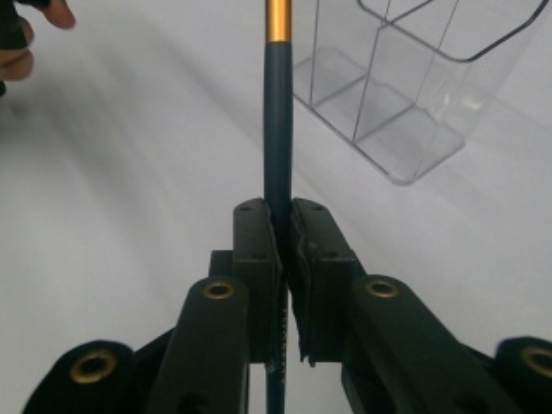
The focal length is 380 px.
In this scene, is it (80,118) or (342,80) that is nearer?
(342,80)

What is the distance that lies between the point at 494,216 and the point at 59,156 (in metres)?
0.270

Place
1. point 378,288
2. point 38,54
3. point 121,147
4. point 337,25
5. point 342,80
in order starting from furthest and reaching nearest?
point 38,54, point 121,147, point 342,80, point 337,25, point 378,288

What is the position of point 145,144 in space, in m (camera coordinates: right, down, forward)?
(-0.088, -0.042, 0.246)

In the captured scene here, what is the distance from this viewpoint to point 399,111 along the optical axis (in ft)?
0.626

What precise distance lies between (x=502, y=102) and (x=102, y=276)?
276 mm

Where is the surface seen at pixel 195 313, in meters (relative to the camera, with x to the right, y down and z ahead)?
(-0.013, 0.017, 0.060)

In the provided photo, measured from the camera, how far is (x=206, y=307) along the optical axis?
0.203ft

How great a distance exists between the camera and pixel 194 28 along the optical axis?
314 millimetres

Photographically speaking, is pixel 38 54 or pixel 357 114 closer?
pixel 357 114

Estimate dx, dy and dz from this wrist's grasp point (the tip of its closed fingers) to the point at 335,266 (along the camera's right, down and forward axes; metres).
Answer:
(0.012, 0.005, -0.038)

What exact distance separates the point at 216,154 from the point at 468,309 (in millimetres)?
164

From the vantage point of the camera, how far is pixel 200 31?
310 millimetres

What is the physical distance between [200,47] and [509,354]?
30.2 centimetres

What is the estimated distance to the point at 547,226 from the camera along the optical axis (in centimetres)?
21.2

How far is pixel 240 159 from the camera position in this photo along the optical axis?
238 mm

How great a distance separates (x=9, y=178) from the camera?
0.232 metres

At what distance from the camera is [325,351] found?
0.262 ft

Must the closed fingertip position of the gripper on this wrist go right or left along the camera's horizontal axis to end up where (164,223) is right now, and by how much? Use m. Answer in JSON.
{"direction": "left", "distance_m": 0.065}

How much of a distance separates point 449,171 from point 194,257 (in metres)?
0.158

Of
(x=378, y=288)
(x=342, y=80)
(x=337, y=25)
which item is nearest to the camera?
(x=378, y=288)

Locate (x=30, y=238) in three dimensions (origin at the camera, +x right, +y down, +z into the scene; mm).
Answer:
(-145, 19, 209)

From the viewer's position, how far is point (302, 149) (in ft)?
0.795

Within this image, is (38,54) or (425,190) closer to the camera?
(425,190)

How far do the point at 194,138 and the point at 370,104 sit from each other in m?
0.114

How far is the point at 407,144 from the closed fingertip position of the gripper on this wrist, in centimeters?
11.8

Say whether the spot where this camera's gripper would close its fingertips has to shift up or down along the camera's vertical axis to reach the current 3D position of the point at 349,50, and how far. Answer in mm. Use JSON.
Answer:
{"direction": "up", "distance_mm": 87}
